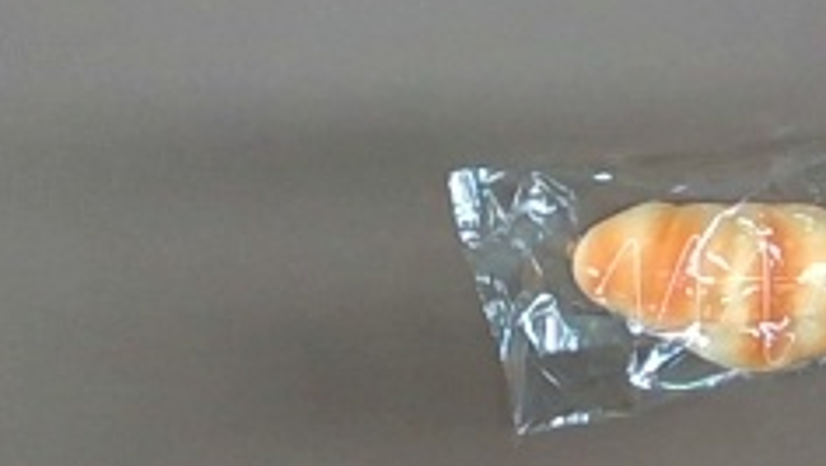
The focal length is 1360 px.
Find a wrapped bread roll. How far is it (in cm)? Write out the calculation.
Location: (754, 282)
Edges: (752, 204), (752, 373)
Size in pixels = 373 − 204 = 169 px
True size ≈ 6.3 cm
Depth = focal length × true size ÷ size in pixels = 1360 × 6.3 ÷ 169 = 50.7 cm
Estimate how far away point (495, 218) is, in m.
0.521
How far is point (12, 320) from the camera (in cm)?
53.3
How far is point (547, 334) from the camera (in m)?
0.524
